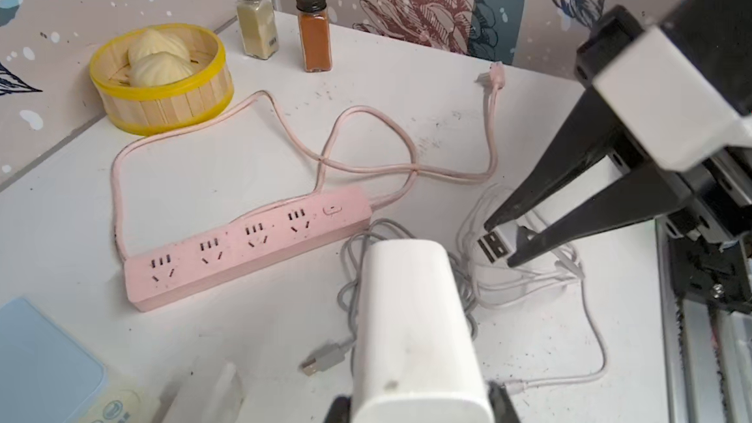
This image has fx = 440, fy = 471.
> Does a 2 cm opening suffice to grasp the pink power strip located at (212,258) across its width?
No.
> Which is closer: the pink power strip located at (212,258), the wooden-slat steamer basket located at (159,109)? Tell me briefly.
The pink power strip is closer.
> How far is the charger located at (199,421) from where the picture was taken? Tell me briefly.
Estimated at 29.2 cm.
